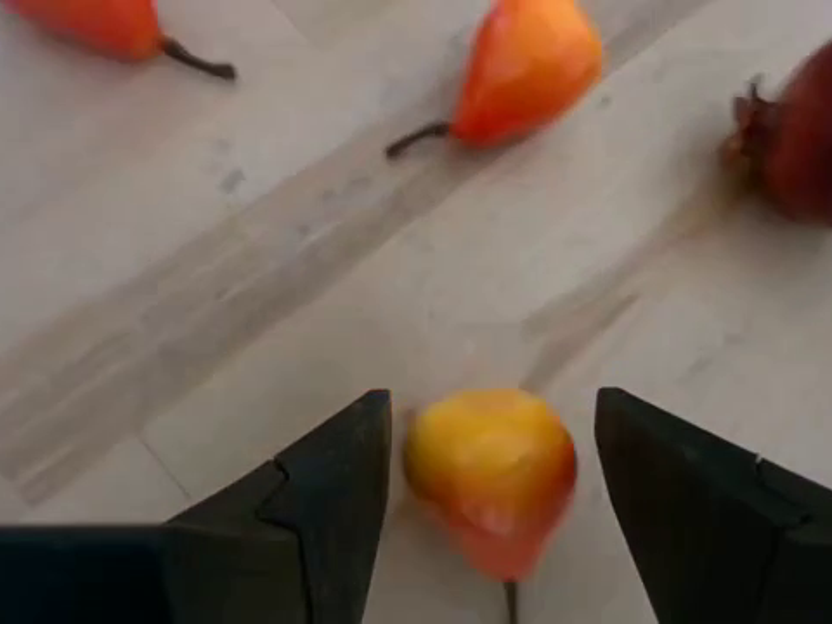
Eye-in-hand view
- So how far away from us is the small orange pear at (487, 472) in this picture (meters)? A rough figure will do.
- 0.09 m
